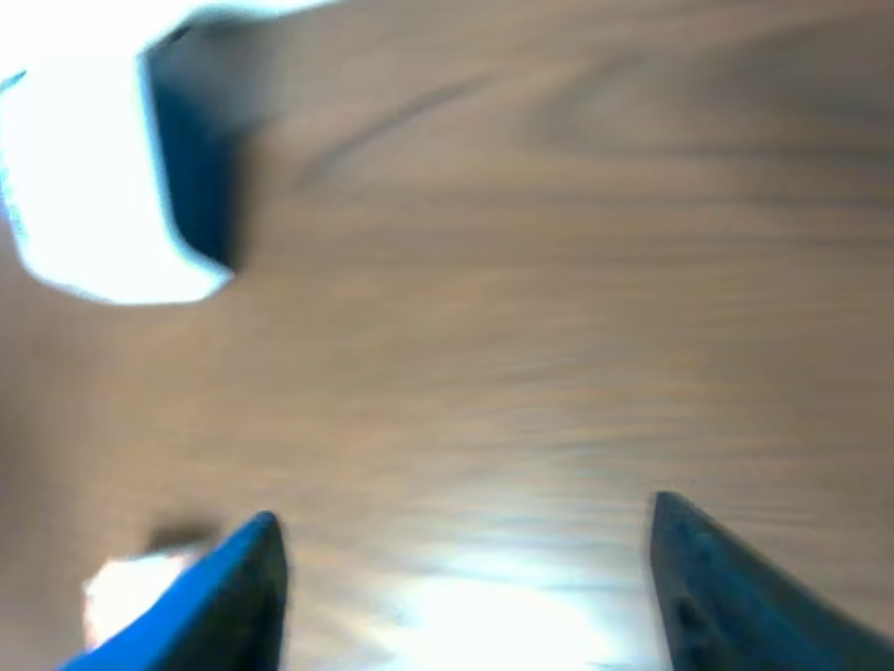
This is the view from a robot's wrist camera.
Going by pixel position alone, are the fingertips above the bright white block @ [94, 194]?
no
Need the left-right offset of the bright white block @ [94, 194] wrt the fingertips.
17.6 centimetres left
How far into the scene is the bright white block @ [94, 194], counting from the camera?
29.3 centimetres
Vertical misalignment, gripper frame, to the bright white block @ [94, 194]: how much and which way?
1.1 centimetres up
